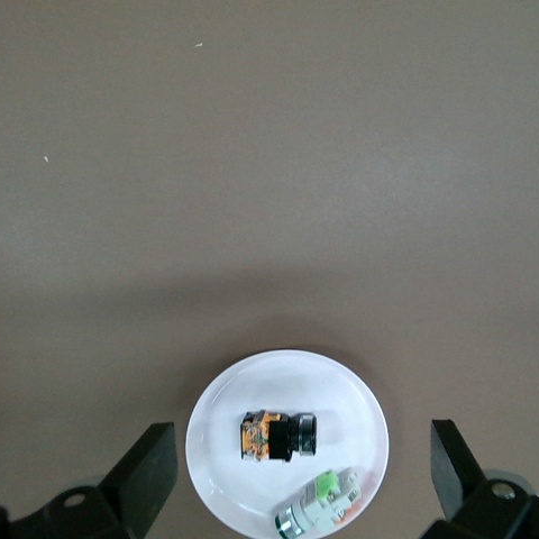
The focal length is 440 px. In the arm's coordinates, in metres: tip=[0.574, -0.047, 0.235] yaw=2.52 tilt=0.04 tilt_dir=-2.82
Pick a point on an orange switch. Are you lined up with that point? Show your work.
Orange switch: pixel (276, 436)
Spot straight below the gripper: (310, 315)
Gap right in the picture ≈ -0.031 m
Gap up in the picture ≈ -0.102 m
Picture right, in the arm's axes = (cos(yaw), sin(yaw)) = (cos(2.52), sin(2.52)) = (-0.813, 0.582)
Picture up, in the arm's axes = (-sin(yaw), cos(yaw)) = (-0.582, -0.813)
Move = gap right · picture right + gap up · picture up = -0.031 · (-0.813, 0.582) + (-0.102) · (-0.582, -0.813) = (0.085, 0.065) m
New position = tip + move = (0.574, -0.047) + (0.085, 0.065) = (0.659, 0.018) m
Length of the move = √(0.085² + 0.065²) = 0.107 m
Lined up (within 0.02 m)? 0.107 ≥ 0.02, so no
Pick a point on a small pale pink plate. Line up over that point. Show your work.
Small pale pink plate: pixel (221, 471)
Spot straight below the gripper: (310, 315)
Gap right in the picture ≈ -0.087 m
Gap up in the picture ≈ -0.148 m
Picture right, in the arm's axes = (cos(yaw), sin(yaw)) = (cos(2.52), sin(2.52)) = (-0.813, 0.582)
Picture up, in the arm's axes = (-sin(yaw), cos(yaw)) = (-0.582, -0.813)
Move = gap right · picture right + gap up · picture up = -0.087 · (-0.813, 0.582) + (-0.148) · (-0.582, -0.813) = (0.157, 0.070) m
New position = tip + move = (0.574, -0.047) + (0.157, 0.070) = (0.731, 0.023) m
Length of the move = √(0.157² + 0.070²) = 0.172 m
Lined up to begin with (within 0.02 m)? 0.172 ≥ 0.02, so no
